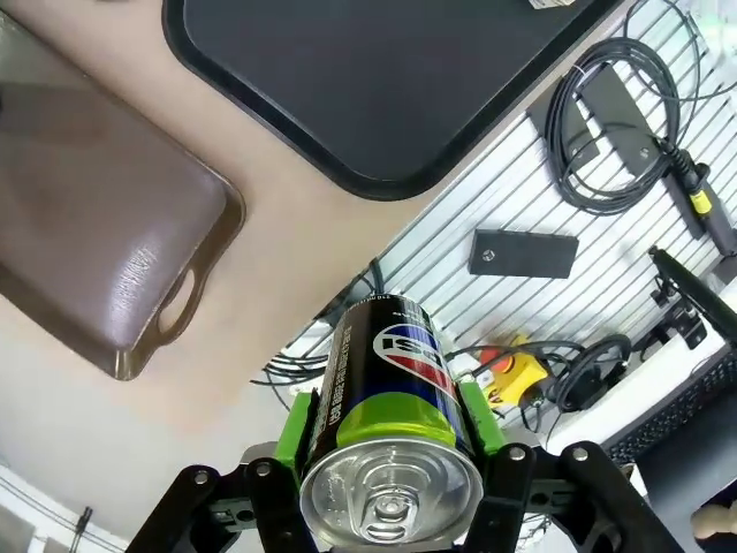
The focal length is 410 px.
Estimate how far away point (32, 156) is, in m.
0.280
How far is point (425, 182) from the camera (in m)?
0.328
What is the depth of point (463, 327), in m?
0.605
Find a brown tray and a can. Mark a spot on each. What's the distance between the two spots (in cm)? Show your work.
Brown tray: at (113, 213), depth ≈ 32.4 cm
Can: at (393, 477), depth ≈ 9.7 cm
Offset across the image ≈ 27.3 cm
Depth offset = 32.4 − 9.7 = 22.7 cm
Distance = √(offset across the image² + depth offset²) = √(27.3² + 22.7²) = 35.5 cm
